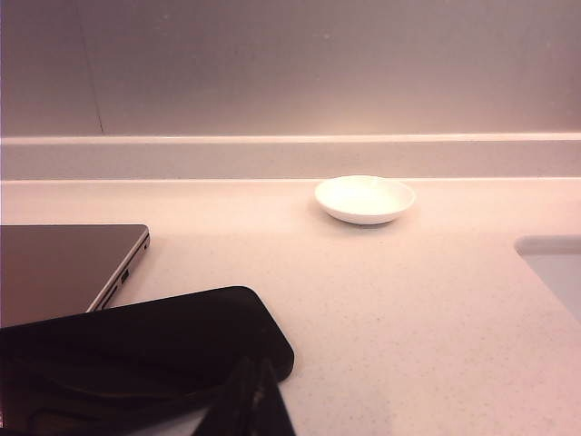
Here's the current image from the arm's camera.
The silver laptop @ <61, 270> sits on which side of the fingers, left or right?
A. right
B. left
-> B. left
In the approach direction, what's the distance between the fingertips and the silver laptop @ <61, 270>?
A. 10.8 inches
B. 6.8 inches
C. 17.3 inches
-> B. 6.8 inches
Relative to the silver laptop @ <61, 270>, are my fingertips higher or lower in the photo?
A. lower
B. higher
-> A. lower
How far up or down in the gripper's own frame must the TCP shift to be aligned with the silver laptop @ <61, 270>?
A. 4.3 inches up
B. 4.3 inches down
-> B. 4.3 inches down
